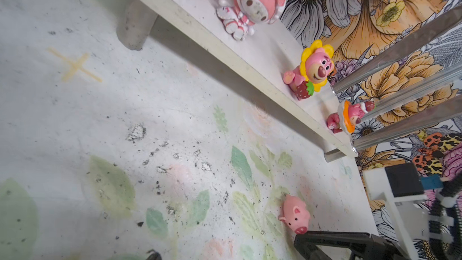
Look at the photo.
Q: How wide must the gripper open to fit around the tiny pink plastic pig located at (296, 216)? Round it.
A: About 4 cm.
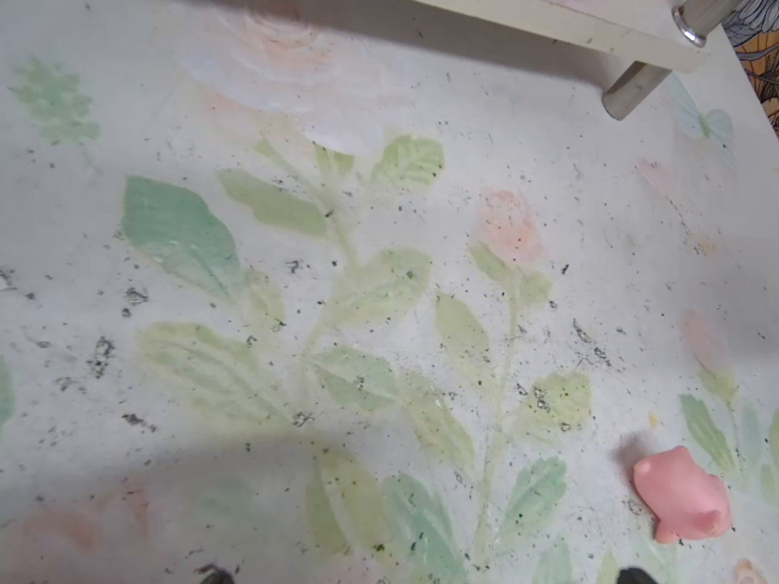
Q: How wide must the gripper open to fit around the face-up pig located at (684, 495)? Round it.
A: About 3 cm.
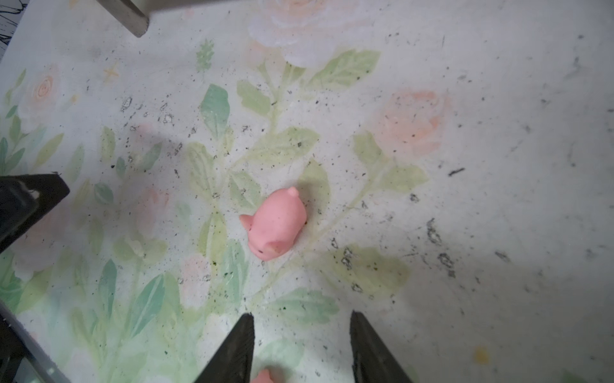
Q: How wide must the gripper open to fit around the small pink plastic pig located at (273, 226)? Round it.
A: About 4 cm.
